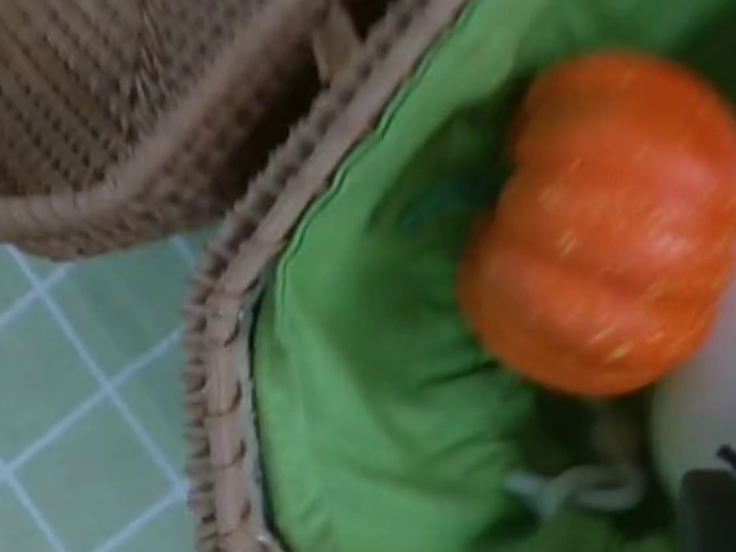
**Scanning sideways across the image, starting from which edge, left or right, would the orange pumpkin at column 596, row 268 turn up later?**
left

**Someone sees this photo directly on a screen. Which half, left or right, should they look at to find the orange pumpkin?**
right

